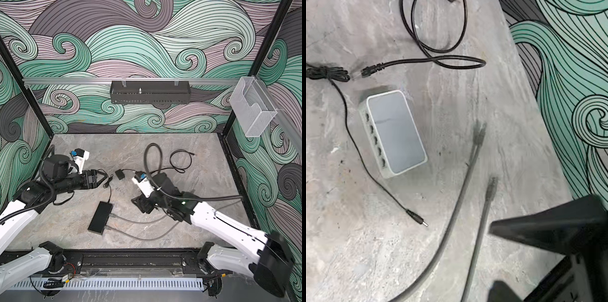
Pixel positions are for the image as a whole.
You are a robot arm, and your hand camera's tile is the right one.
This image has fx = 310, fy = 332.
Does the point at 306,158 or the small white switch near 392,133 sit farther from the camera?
I'd go with the small white switch near 392,133.
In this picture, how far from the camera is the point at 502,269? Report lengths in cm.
54.3 cm or so.
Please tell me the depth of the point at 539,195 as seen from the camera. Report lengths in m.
About 0.674 m from the camera.
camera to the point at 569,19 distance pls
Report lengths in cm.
The camera is 76.5 cm from the point at 569,19.
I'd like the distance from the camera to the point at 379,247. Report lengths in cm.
About 38.4 cm.
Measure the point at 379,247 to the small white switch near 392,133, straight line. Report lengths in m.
I get 0.134 m.
